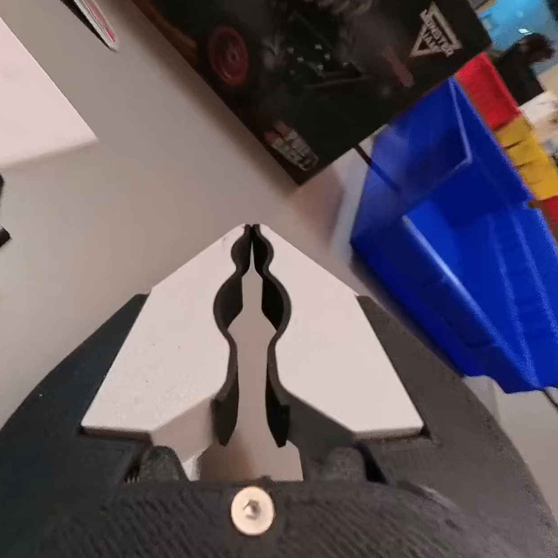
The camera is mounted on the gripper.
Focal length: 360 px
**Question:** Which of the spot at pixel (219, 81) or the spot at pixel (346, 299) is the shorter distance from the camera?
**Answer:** spot at pixel (346, 299)

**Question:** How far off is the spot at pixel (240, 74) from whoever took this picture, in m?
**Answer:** 0.231

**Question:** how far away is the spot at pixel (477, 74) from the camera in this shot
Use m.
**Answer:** 1.401

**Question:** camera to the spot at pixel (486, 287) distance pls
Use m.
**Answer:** 0.427

